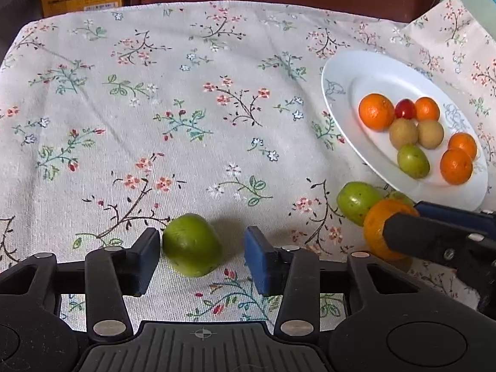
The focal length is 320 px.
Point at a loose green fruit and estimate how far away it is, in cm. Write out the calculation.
Pixel: (191, 244)
Edge pixels: (167, 259), (215, 233)
Size in the image = sqrt((215 - 167)^2 + (259 - 233)^2) = 55 px
True size: about 2.6 cm
Distance = focal length * true size / size in the image = 320 * 2.6 / 55 = 15.1 cm
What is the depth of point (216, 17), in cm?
32.2
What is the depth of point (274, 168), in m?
0.216
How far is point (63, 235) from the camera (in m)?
0.166
